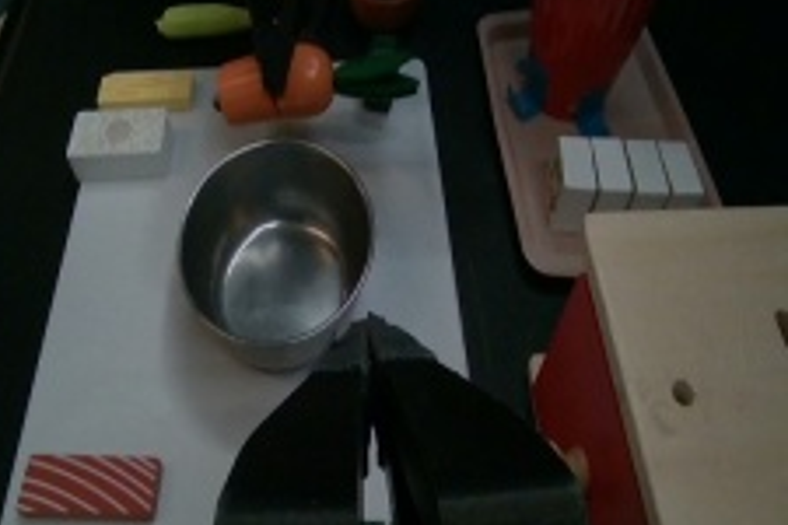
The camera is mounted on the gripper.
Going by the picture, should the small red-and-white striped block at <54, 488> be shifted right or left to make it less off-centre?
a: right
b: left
a
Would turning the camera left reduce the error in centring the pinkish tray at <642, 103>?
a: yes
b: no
b
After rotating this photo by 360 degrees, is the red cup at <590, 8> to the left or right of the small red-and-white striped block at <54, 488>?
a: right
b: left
a
